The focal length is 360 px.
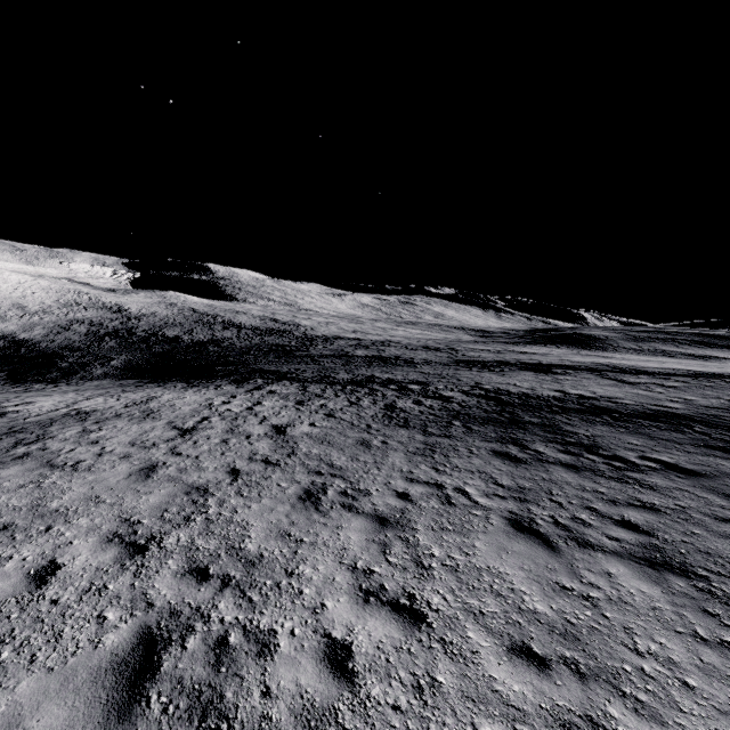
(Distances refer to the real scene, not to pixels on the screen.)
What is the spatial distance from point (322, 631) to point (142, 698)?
5.65 ft

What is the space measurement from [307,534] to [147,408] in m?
14.2

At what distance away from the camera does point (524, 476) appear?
8938 millimetres

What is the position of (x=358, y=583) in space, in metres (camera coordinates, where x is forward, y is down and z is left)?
(4.92, 2.95, 0.08)

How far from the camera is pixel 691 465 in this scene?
9.40m

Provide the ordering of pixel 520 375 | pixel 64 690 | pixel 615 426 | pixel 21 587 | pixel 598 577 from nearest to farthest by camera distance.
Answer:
pixel 64 690 → pixel 21 587 → pixel 598 577 → pixel 615 426 → pixel 520 375

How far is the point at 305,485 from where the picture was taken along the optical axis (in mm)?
8172

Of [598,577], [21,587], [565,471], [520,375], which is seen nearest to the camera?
[21,587]

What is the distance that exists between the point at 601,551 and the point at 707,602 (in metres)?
1.30

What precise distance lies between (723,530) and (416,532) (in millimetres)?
5431

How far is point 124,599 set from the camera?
4.45m

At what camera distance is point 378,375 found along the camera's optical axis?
29.8 meters

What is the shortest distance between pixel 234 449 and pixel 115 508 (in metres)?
3.93

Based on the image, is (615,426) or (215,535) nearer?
(215,535)

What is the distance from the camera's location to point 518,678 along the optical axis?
11.9 ft

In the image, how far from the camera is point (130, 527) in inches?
241

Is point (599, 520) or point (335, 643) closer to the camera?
point (335, 643)

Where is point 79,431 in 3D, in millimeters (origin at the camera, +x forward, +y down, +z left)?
(12234, 2237, 9577)

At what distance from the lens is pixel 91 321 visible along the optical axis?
3088 inches

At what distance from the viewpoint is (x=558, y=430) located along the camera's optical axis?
502 inches

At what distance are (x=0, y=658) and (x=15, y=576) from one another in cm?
156

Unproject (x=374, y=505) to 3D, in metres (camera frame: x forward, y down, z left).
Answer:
(7.26, 2.80, -0.19)

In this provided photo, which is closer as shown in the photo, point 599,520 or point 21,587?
point 21,587
